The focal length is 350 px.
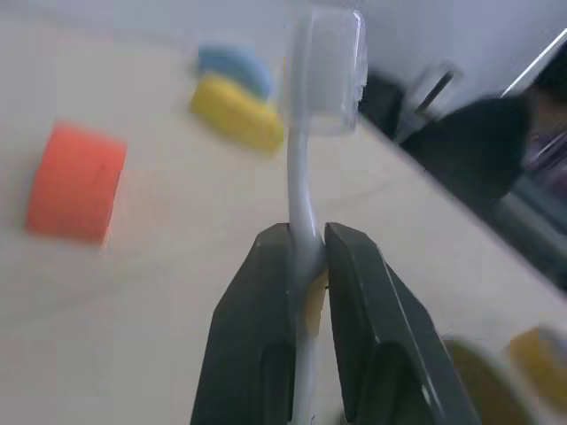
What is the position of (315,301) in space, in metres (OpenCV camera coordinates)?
(0.008, 0.023, 0.089)

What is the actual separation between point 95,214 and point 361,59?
0.209 m

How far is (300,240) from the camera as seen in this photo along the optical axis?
0.297 feet

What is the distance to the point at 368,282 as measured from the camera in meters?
0.067

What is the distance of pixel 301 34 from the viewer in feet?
0.356

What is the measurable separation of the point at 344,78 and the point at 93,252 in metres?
0.214

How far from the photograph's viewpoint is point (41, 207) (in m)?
0.232

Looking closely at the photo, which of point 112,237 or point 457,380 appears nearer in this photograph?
point 457,380

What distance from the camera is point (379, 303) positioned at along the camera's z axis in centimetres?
6.3

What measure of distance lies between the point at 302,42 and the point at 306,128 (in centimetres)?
2.8

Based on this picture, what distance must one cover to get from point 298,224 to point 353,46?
0.060 m

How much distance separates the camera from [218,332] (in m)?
0.063

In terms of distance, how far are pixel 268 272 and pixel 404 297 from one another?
2.7 cm

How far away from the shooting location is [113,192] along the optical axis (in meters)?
0.249

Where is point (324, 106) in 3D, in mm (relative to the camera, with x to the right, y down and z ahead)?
(12, -32, 105)

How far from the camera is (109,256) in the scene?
0.246 meters

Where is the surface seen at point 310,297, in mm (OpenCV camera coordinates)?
(7, 21, 87)

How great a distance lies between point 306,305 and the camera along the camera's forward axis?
87 mm

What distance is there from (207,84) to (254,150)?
0.109 meters
